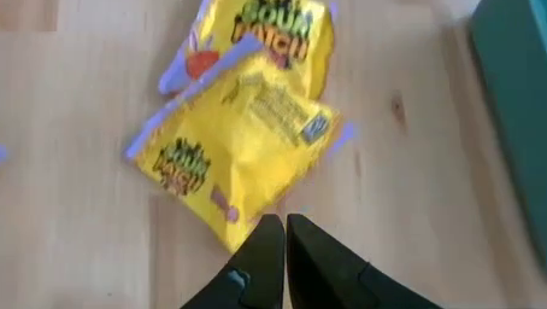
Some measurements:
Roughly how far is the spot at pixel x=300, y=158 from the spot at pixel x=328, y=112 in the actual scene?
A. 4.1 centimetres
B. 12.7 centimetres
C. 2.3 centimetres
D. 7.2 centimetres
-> C
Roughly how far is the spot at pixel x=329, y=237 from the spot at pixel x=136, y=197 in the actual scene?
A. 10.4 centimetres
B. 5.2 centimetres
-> A
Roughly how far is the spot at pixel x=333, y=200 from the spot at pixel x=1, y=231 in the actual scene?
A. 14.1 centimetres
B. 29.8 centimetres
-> A
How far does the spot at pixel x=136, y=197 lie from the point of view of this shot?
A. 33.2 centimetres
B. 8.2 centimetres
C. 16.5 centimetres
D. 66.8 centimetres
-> C
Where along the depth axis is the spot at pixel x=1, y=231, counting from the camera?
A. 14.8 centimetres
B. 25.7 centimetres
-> A
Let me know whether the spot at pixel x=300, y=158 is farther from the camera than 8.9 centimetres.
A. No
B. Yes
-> B
